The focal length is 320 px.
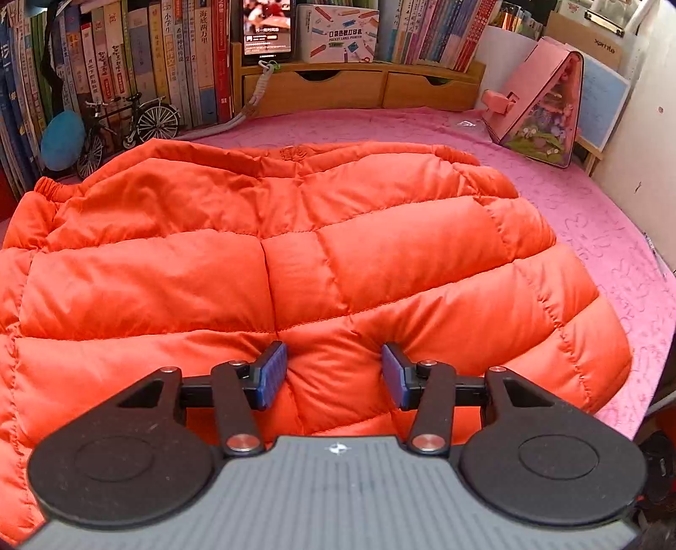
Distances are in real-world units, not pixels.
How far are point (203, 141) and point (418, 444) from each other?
0.421 metres

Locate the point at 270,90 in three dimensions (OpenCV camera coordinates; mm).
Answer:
(-93, -256, 383)

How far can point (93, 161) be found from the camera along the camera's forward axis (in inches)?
11.62

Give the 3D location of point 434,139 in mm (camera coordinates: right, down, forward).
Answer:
(150, -207, 442)

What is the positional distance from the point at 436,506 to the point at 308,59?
483 millimetres

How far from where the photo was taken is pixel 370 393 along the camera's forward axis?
0.133 metres

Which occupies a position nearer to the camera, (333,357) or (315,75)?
(333,357)

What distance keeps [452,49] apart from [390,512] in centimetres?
69.3

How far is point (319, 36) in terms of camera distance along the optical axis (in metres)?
0.351

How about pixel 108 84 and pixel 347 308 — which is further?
pixel 108 84

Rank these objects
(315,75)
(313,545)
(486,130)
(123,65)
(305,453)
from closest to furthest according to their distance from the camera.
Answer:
1. (313,545)
2. (305,453)
3. (123,65)
4. (315,75)
5. (486,130)

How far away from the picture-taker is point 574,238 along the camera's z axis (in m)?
0.340

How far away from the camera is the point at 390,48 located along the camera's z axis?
429 millimetres

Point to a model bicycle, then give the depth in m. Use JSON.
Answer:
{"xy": [158, 122], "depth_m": 0.343}

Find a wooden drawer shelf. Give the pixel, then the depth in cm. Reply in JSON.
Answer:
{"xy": [359, 89], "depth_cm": 44.5}

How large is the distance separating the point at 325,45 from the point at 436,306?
1.340ft

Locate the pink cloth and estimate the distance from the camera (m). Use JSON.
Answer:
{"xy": [592, 254], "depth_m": 0.327}

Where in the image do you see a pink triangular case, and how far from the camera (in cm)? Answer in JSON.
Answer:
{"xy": [545, 106], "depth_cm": 41.0}

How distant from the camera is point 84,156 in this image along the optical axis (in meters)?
0.291

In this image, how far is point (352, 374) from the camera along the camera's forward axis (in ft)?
0.442

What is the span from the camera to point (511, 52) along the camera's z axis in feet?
1.416
